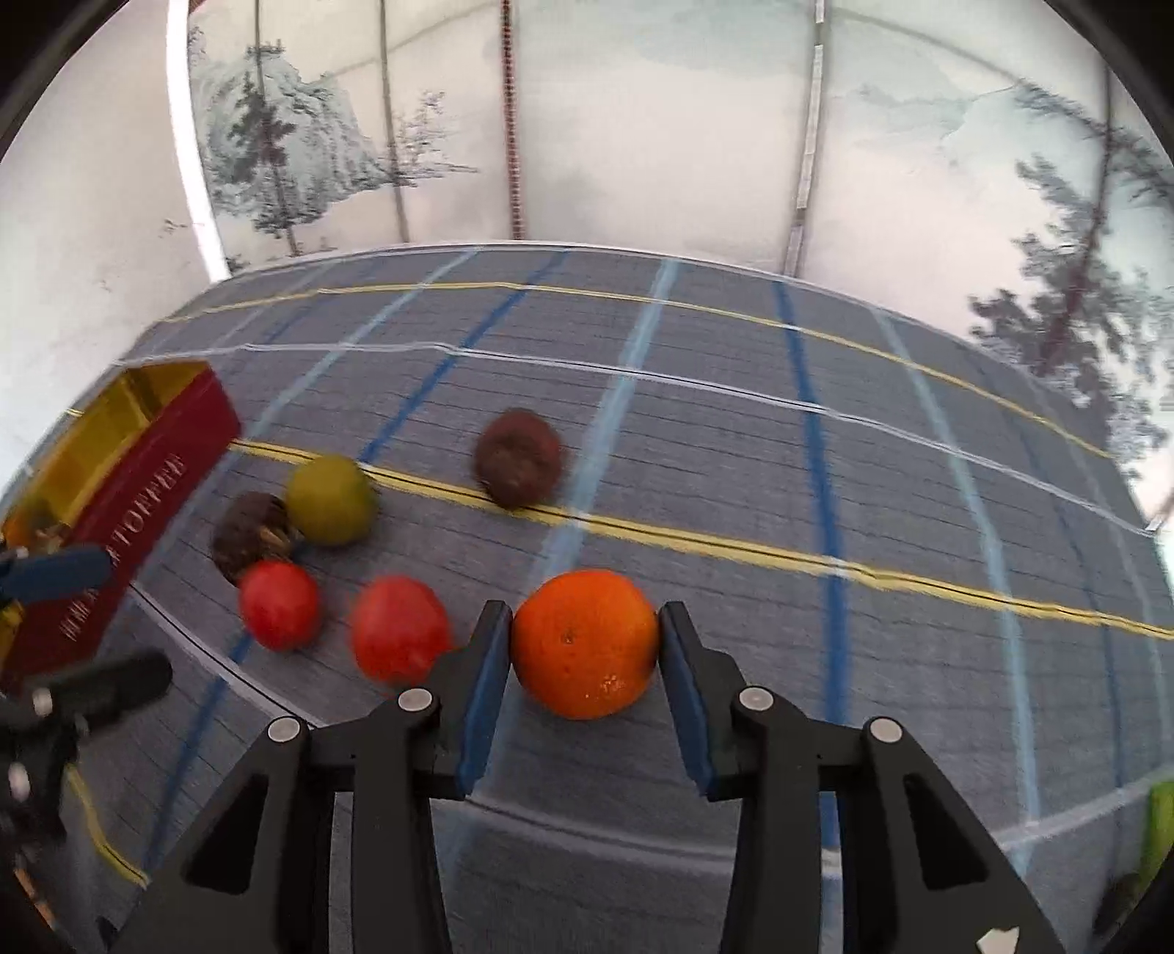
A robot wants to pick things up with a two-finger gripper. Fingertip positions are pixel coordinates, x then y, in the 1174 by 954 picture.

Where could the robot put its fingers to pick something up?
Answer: [[223, 595], [383, 476]]

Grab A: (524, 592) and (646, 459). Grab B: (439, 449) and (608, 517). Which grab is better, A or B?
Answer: B

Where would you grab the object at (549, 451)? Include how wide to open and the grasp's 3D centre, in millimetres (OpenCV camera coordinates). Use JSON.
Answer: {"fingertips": [[448, 487], [588, 465]], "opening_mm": 57, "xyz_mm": [-26, -9, 179]}

